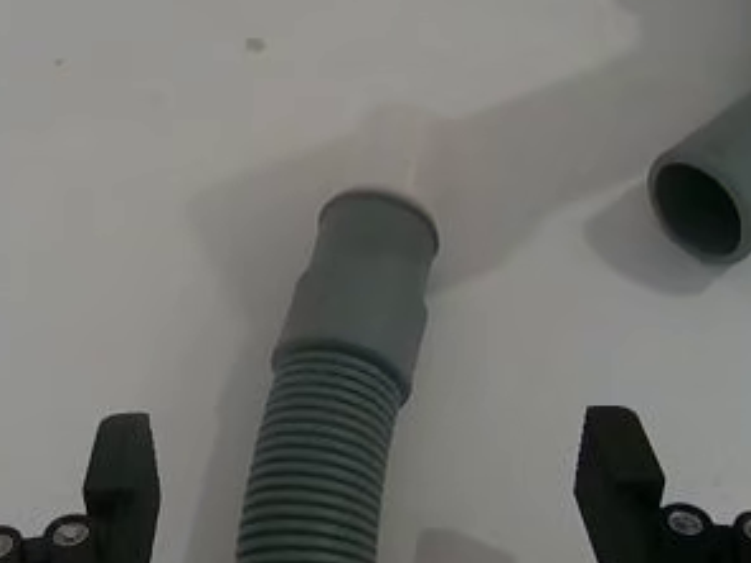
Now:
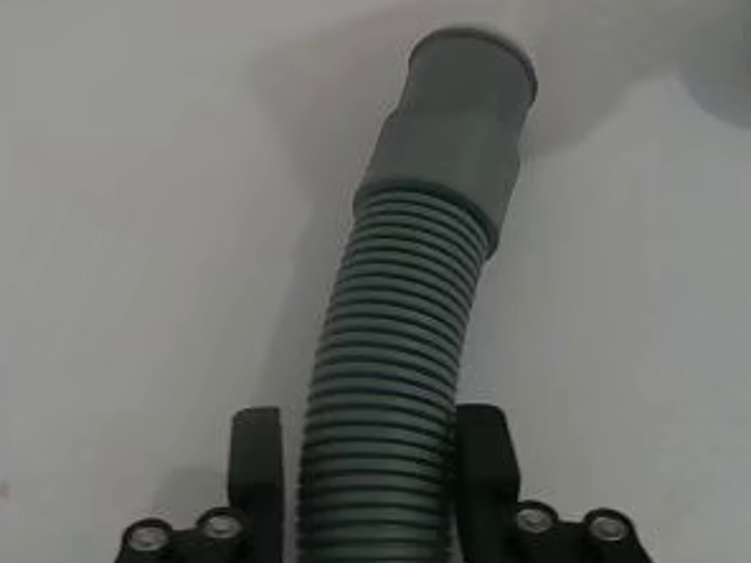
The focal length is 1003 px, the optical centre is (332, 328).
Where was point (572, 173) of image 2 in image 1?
[478, 312]
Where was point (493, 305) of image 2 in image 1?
[408, 443]
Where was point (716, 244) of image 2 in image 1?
[615, 373]
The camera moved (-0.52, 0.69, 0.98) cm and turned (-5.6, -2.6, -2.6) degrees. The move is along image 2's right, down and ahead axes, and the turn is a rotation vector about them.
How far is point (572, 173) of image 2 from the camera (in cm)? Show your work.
Same point in image 1: (478, 312)
Lens distortion: small
Without the rotation = (478, 312) rotated by (5.6, 2.6, 2.6) degrees = (529, 221)
Shift in y = 221 − 173 = 48 px
Pixels from centre = 221 − 328 = -107 px
Depth = (focal length × move down − pixels from centre × move ahead) / shift = (1003 × 0.69 − (-107) × 0.98) / 48 = (692.07 − (-104.86)) / 48 = 796.93 / 48 = 16.6 cm
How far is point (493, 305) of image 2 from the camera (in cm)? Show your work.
Same point in image 1: (408, 443)
Lens distortion: small
Without the rotation = (408, 443) rotated by (5.6, 2.6, 2.6) degrees = (450, 349)
Shift in y = 349 − 305 = 44 px
Pixels from centre = 349 − 328 = 21 px
Depth = (focal length × move down − pixels from centre × move ahead) / shift = (1003 × 0.69 − 21 × 0.98) / 44 = (692.07 − 20.58) / 44 = 671.49 / 44 = 15.3 cm
